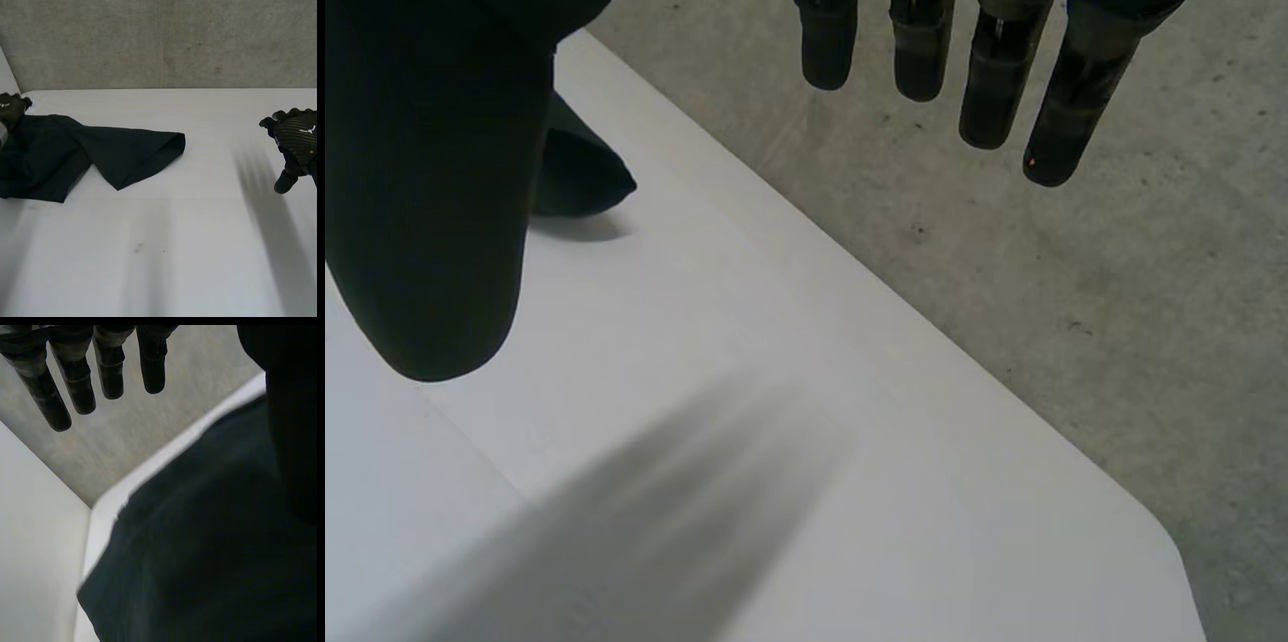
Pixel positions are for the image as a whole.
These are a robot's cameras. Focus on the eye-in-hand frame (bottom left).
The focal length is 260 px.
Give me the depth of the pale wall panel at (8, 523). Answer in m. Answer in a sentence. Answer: That's 0.376 meters.
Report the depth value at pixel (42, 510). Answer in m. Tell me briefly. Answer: 0.444 meters, roughly.
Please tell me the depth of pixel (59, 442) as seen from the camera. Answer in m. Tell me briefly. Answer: About 0.521 meters from the camera.
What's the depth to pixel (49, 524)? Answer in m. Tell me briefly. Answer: About 0.442 meters from the camera.
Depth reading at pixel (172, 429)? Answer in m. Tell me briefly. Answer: Approximately 0.547 meters.
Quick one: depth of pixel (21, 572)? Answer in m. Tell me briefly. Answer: Roughly 0.352 meters.
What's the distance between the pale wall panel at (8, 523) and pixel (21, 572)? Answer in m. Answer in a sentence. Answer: It comes to 0.076 meters.
